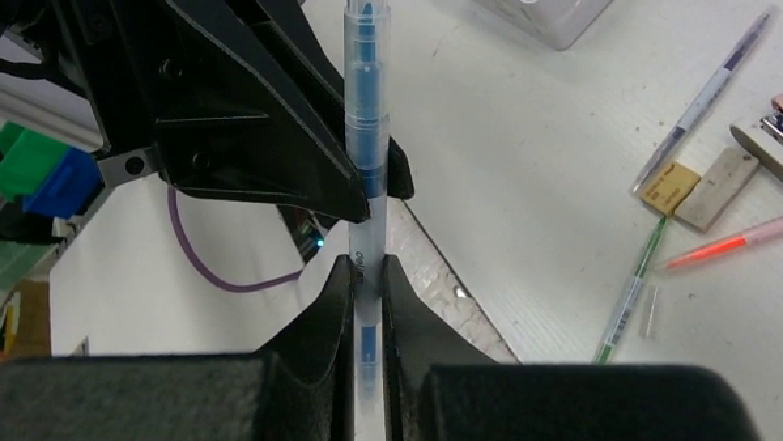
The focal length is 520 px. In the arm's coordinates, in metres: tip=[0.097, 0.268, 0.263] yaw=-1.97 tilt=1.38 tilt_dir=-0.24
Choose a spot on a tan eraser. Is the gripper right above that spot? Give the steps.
Tan eraser: pixel (671, 186)
Going straight down, the gripper lands at: (612, 358)
Error right in the image ≈ 0.059 m
Error up in the image ≈ 0.101 m
Image right, in the arm's axes = (cos(yaw), sin(yaw)) = (cos(-1.97), sin(-1.97)) = (-0.389, -0.921)
Image up, in the arm's axes = (-sin(yaw), cos(yaw)) = (0.921, -0.389)
Move = error right × image right + error up × image up = 0.059 × (-0.389, -0.921) + 0.101 × (0.921, -0.389) = (0.070, -0.094) m
Goal = tip + move = (0.097, 0.268) + (0.070, -0.094) = (0.167, 0.174) m
Distance to move = √(0.070² + (-0.094)²) = 0.117 m
Lined up (within 0.02 m)? 0.117 ≥ 0.02, so no
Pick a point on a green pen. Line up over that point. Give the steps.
Green pen: pixel (624, 308)
Going straight down, the gripper lands at: (612, 358)
Error right in the image ≈ 0.014 m
Error up in the image ≈ 0.030 m
Image right, in the arm's axes = (cos(yaw), sin(yaw)) = (cos(-1.97), sin(-1.97)) = (-0.389, -0.921)
Image up, in the arm's axes = (-sin(yaw), cos(yaw)) = (0.921, -0.389)
Move = error right × image right + error up × image up = 0.014 × (-0.389, -0.921) + 0.030 × (0.921, -0.389) = (0.022, -0.025) m
Goal = tip + move = (0.097, 0.268) + (0.022, -0.025) = (0.119, 0.243) m
Distance to move = √(0.022² + (-0.025)²) = 0.033 m
Lined up to begin with (within 0.02 m)? 0.033 ≥ 0.02, so no
